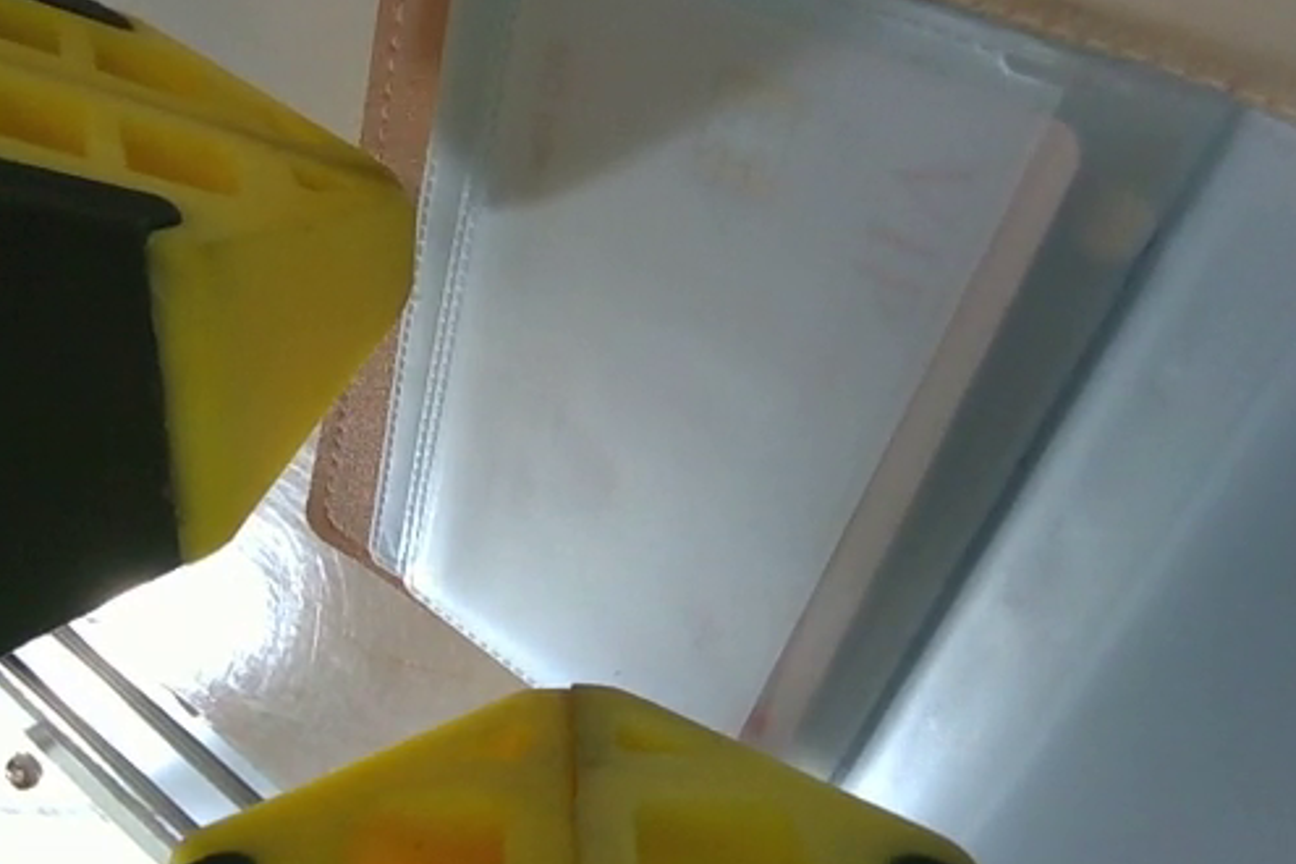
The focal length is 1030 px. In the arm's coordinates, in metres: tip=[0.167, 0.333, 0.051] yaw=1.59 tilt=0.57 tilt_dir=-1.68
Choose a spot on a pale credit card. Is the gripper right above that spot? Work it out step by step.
Pale credit card: at (747, 349)
Going straight down, the gripper lands at: (722, 573)
Error right in the image ≈ 0.001 m
Error up in the image ≈ 0.028 m
Image right, in the arm's axes = (cos(yaw), sin(yaw)) = (cos(1.59), sin(1.59)) = (-0.019, 1.000)
Image up, in the arm's axes = (-sin(yaw), cos(yaw)) = (-1.000, -0.019)
Move = error right · image right + error up · image up = 0.001 · (-0.019, 1.000) + 0.028 · (-1.000, -0.019) = (-0.028, 0.000) m
New position = tip + move = (0.167, 0.333) + (-0.028, 0.000) = (0.139, 0.333) m
Length of the move = √((-0.028)² + 0.000²) = 0.028 m
Lined up (within 0.02 m)? 0.028 ≥ 0.02, so no
